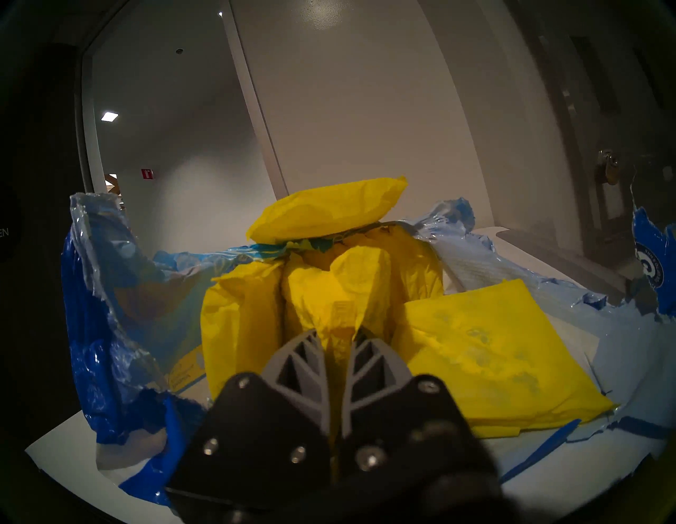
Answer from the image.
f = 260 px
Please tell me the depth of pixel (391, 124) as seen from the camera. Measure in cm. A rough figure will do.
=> Around 54 cm.
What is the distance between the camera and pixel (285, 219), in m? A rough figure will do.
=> Roughly 0.15 m from the viewpoint.
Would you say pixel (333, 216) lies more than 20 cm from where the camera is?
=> No
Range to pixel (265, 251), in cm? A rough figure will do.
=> Its depth is about 15 cm.
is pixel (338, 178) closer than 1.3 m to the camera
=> Yes
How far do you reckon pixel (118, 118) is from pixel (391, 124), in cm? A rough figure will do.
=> Approximately 288 cm.
